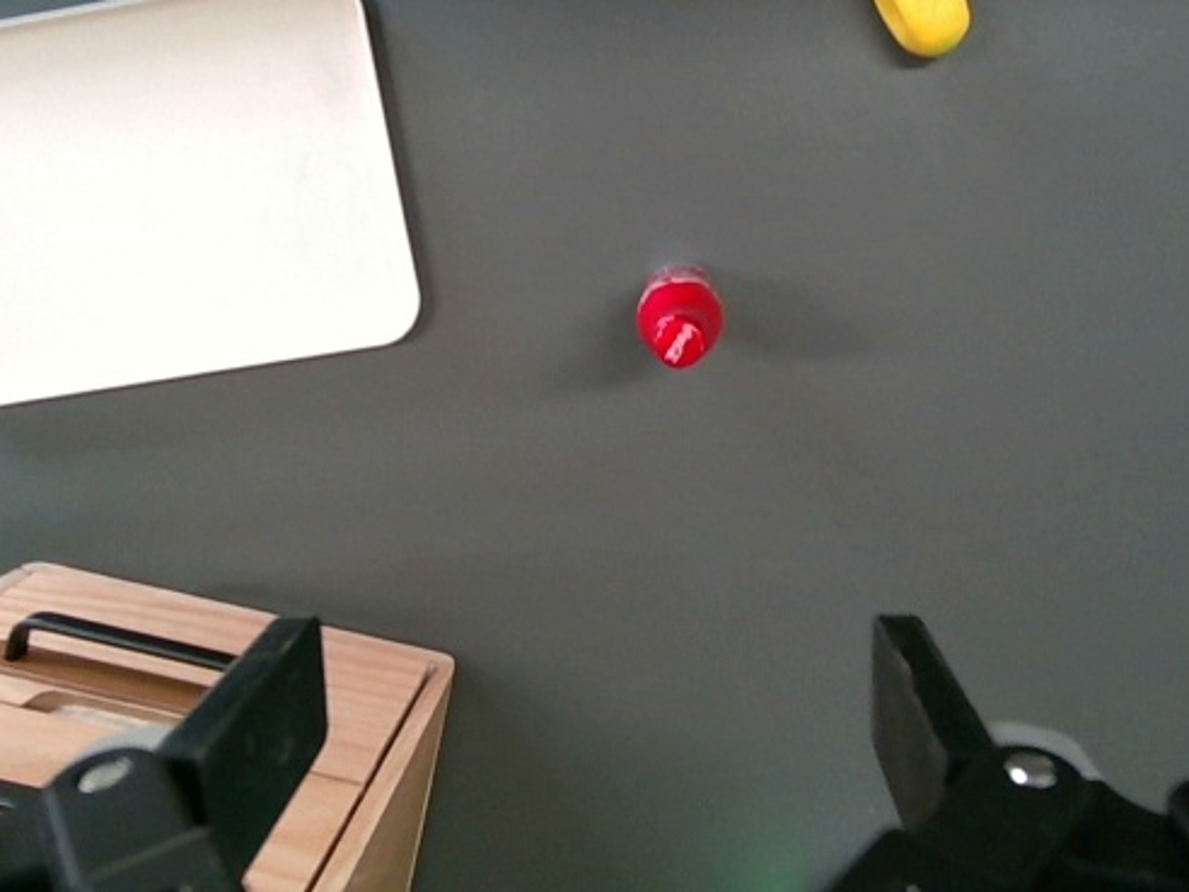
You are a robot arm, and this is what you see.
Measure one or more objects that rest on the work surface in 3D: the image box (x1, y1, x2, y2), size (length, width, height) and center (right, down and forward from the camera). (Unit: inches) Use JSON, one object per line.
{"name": "red bottle", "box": [636, 266, 725, 370], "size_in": [2.1, 2.0, 3.4], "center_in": [2.2, -3.5, 24.1]}

